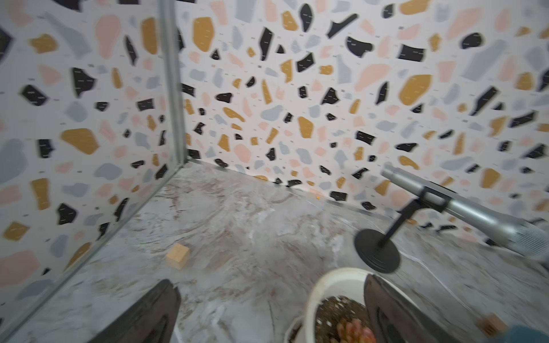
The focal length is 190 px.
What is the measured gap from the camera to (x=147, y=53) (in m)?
0.419

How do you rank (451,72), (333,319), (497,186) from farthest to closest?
(497,186)
(451,72)
(333,319)

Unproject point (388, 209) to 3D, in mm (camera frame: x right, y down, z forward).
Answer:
(372, 92, 608)

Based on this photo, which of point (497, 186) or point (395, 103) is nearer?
point (395, 103)

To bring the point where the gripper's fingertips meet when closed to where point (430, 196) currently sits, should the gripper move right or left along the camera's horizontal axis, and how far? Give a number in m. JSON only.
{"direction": "right", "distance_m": 0.290}

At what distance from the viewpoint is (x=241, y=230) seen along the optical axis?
0.457 meters

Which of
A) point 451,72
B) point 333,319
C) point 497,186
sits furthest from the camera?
point 497,186

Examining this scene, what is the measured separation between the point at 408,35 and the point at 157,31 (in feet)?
1.727

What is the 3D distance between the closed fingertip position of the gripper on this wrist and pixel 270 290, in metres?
0.310

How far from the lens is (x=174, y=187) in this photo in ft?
1.699

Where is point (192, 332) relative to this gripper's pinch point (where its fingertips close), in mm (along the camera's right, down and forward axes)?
(-123, 174, 203)

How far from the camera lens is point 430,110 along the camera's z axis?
0.441 meters

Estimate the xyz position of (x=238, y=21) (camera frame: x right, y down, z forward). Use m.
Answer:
(-0.071, -0.319, 0.415)

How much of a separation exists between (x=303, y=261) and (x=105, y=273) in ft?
1.226

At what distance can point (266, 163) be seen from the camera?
1.963 feet

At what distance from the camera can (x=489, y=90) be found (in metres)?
0.400

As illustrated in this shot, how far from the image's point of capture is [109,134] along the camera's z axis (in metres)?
0.387

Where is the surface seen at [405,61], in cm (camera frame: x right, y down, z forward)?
(28.1, -23.0, 40.0)

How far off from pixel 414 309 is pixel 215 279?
1.178 feet

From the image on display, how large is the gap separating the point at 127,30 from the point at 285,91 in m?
0.333

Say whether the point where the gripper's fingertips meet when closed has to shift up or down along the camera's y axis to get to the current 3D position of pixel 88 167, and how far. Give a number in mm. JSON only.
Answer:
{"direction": "up", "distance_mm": 71}

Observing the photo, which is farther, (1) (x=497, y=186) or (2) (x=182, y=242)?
(1) (x=497, y=186)

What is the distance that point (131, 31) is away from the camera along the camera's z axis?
1.215 ft

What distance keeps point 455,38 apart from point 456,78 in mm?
71

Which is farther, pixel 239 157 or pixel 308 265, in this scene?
pixel 239 157

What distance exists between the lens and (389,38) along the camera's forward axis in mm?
384

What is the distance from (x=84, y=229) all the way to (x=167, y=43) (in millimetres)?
417
